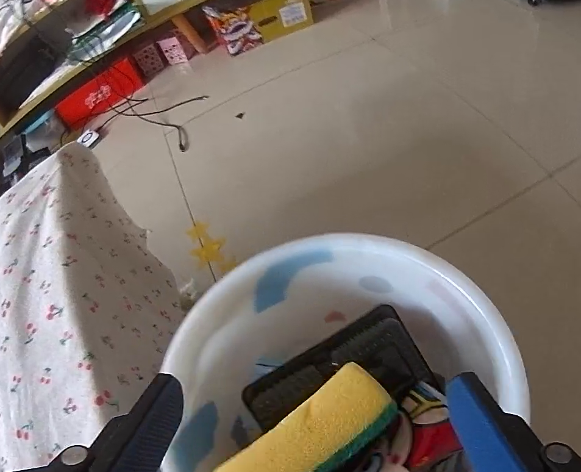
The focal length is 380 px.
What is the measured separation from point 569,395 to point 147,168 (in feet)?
2.980

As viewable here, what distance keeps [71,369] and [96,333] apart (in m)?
0.032

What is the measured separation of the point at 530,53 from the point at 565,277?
67.3cm

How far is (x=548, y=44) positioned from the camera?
0.777 m

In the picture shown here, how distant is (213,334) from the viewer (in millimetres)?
213

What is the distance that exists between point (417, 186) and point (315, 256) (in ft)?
1.463

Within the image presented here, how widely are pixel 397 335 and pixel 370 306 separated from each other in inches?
1.52

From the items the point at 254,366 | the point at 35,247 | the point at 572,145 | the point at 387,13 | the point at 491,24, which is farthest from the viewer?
the point at 387,13

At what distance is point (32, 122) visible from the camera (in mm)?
954

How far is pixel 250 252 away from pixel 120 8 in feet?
2.723

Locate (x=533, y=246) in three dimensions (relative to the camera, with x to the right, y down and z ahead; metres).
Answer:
(0.372, 0.007, 0.492)

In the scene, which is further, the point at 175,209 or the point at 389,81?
the point at 389,81

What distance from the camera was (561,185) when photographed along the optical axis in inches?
21.10

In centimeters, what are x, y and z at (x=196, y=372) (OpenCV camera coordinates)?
(-5.6, 7.8, 20.3)

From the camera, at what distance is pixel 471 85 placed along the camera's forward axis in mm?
723

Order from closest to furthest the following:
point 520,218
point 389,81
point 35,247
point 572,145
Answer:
point 35,247 < point 520,218 < point 572,145 < point 389,81

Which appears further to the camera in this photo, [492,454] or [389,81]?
[389,81]

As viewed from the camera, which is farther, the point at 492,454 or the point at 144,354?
the point at 144,354

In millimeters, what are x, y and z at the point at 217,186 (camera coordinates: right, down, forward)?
(-142, -98, 717)

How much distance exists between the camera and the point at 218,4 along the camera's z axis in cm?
96.6

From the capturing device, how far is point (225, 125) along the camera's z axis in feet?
2.697

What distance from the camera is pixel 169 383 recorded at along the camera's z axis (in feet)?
0.327

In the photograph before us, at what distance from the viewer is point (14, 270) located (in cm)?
26.8
